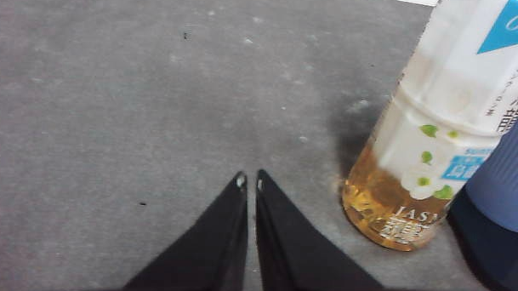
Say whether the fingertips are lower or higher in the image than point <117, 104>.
In the image, the fingertips appear lower than point <117, 104>.
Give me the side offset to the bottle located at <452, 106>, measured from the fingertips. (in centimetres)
The left/right gap between the gripper fingers and the bottle located at <452, 106> measures 10.1 cm to the right.
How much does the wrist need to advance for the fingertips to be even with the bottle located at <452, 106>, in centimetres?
To be level with the bottle located at <452, 106>, the gripper must still advance 7.7 cm.
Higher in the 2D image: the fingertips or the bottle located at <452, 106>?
The bottle located at <452, 106> is higher in the 2D image.
